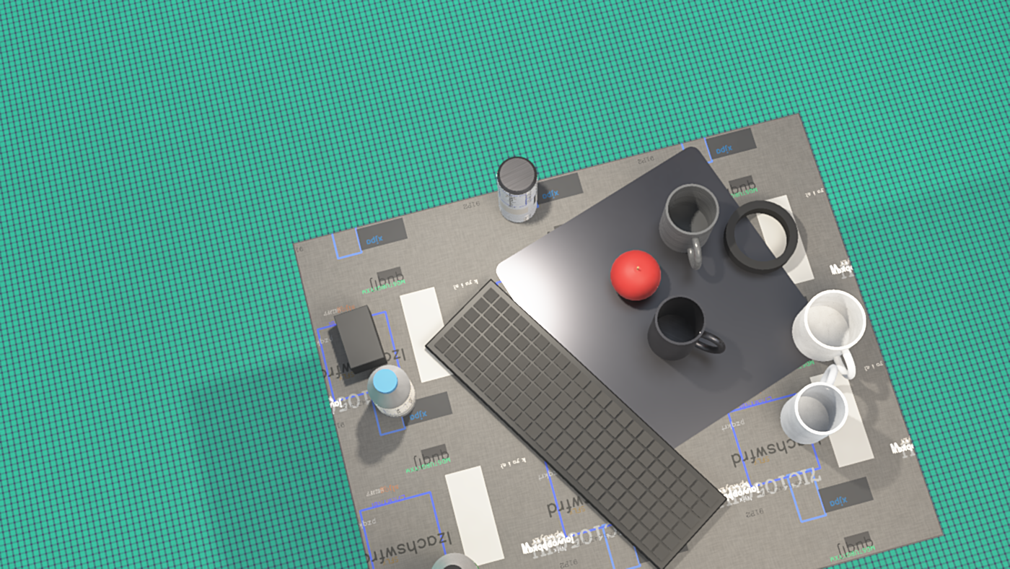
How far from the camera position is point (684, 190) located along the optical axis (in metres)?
1.75

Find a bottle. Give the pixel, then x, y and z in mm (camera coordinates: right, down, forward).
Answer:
[392,391], at (-142, 135, 1637)

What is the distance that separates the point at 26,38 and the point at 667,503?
1948 mm

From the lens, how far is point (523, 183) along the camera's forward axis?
1.69 meters

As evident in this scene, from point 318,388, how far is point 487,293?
3.325 feet

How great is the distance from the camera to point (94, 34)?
290.7 centimetres

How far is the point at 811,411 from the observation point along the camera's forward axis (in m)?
1.75

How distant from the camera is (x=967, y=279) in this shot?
273.5 centimetres

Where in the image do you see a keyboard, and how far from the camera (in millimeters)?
(576, 424), 1734 millimeters

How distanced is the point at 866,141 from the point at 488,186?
2.709 ft

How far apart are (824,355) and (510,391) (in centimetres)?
42.1

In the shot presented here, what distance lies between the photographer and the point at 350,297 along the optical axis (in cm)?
179.9

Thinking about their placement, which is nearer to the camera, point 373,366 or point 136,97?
point 373,366

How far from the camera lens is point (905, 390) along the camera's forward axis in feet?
8.79

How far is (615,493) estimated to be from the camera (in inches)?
67.36

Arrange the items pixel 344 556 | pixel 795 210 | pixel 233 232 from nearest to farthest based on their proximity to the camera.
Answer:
pixel 795 210 < pixel 344 556 < pixel 233 232

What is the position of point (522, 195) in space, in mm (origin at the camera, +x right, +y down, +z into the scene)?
(23, -117, 1700)

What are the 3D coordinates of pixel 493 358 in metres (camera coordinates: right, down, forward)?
(-0.016, 0.100, 1.758)

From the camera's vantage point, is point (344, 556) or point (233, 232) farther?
point (233, 232)
